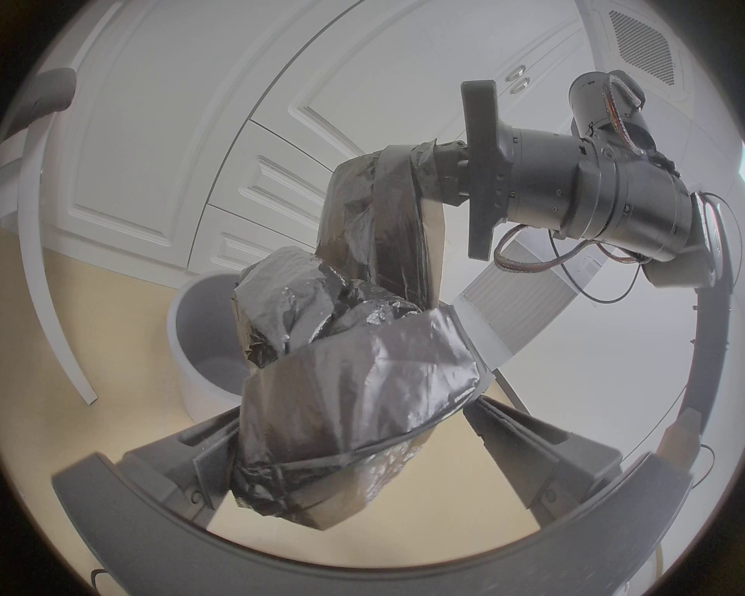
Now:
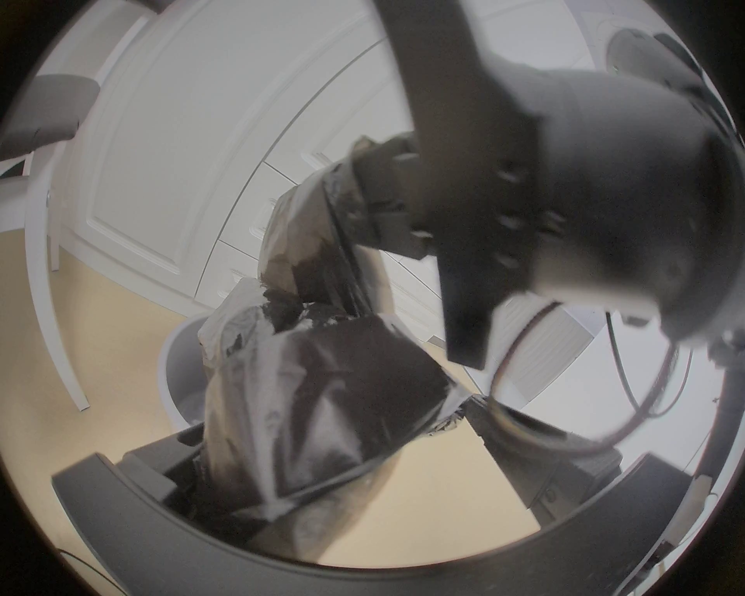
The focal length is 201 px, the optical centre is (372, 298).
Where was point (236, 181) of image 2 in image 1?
[222, 141]
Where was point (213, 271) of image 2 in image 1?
[204, 237]
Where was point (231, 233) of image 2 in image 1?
[220, 196]
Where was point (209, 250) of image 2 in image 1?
[199, 216]
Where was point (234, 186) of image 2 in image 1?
[221, 147]
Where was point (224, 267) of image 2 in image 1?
[215, 231]
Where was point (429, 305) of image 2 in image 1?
hidden
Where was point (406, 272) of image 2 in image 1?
hidden
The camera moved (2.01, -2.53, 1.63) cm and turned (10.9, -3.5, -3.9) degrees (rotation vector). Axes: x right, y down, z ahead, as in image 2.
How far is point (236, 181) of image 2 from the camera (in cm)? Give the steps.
Match in image 1: (222, 141)
Lens distortion: too large to triangulate
Depth ~ 30.0 cm
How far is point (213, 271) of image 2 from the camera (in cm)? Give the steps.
Match in image 1: (204, 237)
Lens distortion: too large to triangulate
Depth ~ 38.3 cm
